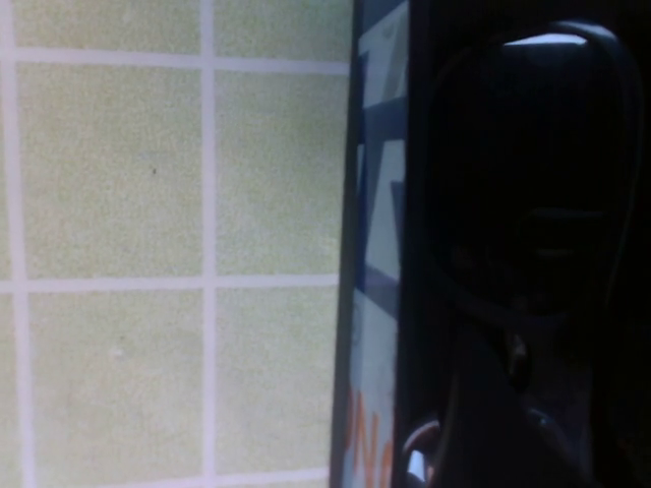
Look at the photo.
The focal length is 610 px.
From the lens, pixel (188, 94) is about 0.134 m away.
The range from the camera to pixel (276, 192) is 0.141 m.
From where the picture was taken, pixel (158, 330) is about 0.140 m away.
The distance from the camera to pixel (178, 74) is 0.133 m.
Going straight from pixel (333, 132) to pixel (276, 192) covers 0.019 m.
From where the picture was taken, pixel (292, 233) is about 0.143 m away.
